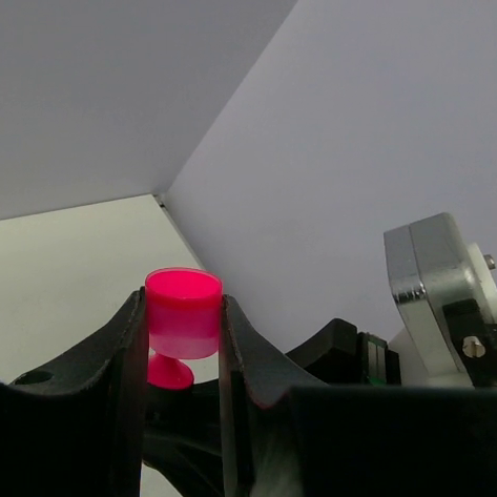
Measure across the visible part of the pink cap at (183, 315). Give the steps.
Real span ≈ 3.1 cm
Edges: (183, 268), (183, 358)
Span in the image = 358 − 268 = 90 px
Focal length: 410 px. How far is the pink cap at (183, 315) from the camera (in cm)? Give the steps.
Distance from the camera = focal length × real span ÷ span in the image = 410 × 3.1 ÷ 90 = 14.1 cm
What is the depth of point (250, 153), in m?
0.758
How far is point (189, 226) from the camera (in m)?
0.911
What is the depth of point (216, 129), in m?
0.796
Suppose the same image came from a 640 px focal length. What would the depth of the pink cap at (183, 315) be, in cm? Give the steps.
Distance from the camera = focal length × real span ÷ span in the image = 640 × 3.1 ÷ 90 = 22.0 cm
